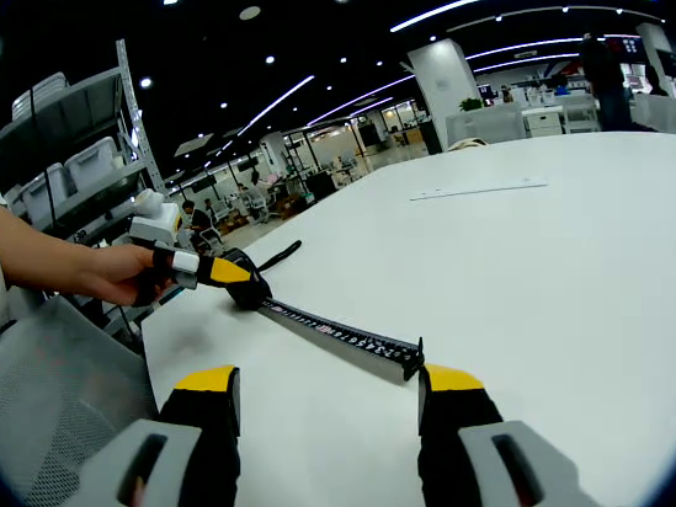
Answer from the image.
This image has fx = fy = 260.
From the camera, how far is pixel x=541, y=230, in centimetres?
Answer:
24.2
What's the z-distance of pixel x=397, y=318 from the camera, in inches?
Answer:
9.0
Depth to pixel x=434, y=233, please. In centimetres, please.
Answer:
35.3
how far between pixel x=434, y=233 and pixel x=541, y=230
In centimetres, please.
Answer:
15.4
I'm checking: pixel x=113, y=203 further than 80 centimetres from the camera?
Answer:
Yes
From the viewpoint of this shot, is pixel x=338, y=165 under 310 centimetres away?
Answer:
No
